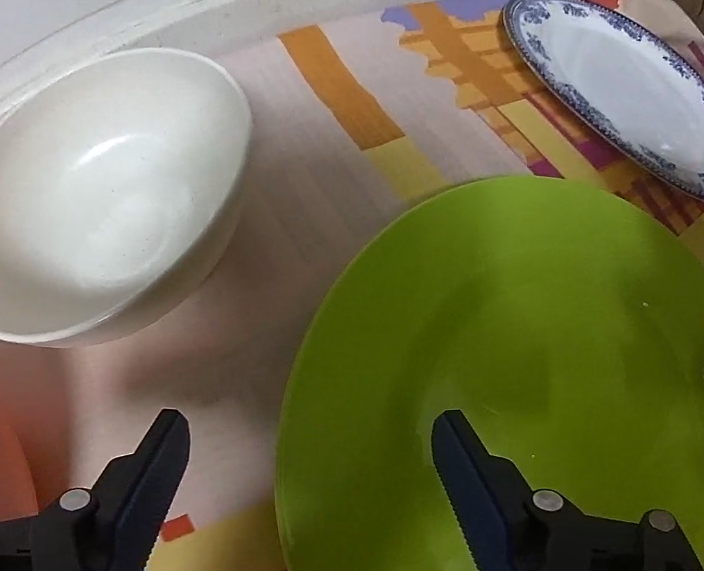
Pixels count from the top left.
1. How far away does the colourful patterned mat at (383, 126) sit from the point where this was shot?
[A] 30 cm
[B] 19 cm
[B] 19 cm
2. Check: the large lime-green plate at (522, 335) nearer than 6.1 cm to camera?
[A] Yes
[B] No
[B] No
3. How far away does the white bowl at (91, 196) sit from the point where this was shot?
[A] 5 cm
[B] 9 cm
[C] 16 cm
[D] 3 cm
[C] 16 cm
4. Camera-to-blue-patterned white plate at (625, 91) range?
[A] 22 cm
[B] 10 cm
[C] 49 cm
[A] 22 cm
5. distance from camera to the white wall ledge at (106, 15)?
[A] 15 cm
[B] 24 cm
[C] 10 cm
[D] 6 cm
[A] 15 cm
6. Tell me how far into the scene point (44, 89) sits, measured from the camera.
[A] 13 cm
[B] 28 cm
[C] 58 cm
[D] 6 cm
[A] 13 cm
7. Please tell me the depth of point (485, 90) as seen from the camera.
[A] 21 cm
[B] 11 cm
[A] 21 cm
